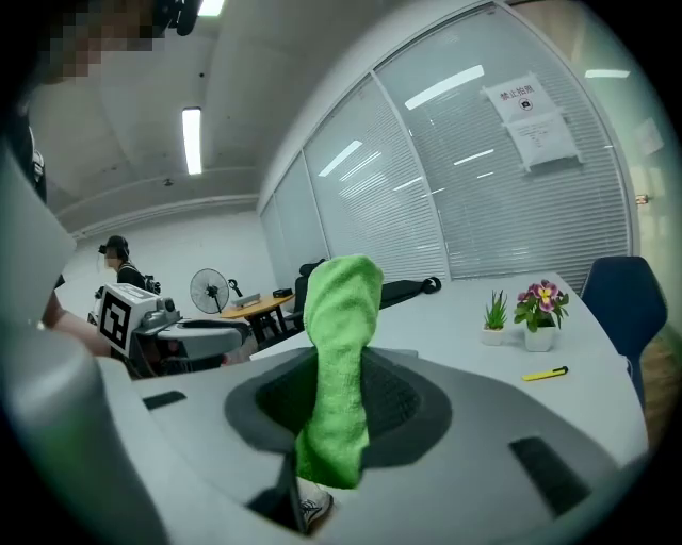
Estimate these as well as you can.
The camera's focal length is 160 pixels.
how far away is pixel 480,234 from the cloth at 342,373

0.95 metres

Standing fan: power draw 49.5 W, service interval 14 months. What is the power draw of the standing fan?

49.5 W

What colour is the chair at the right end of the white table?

The chair is dark blue.

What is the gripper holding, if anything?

The gripper is holding a green cloth.

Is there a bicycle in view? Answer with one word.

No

